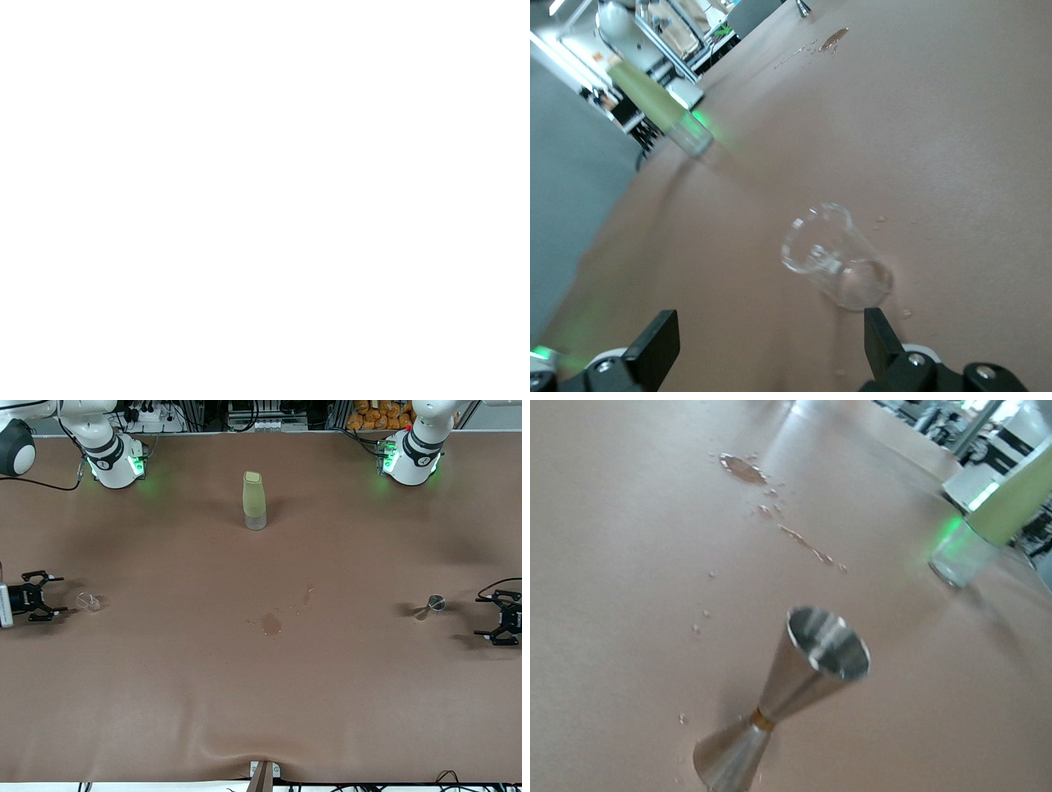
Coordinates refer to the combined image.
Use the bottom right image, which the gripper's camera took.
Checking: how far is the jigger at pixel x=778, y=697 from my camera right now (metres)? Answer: 0.241 m.
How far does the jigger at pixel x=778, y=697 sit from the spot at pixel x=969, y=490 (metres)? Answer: 1.103 m.
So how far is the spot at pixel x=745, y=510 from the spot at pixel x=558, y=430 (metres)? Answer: 0.214 m.
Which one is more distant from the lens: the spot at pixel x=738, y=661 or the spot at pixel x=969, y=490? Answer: The spot at pixel x=969, y=490.
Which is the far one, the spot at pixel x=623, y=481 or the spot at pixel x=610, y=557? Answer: The spot at pixel x=623, y=481.
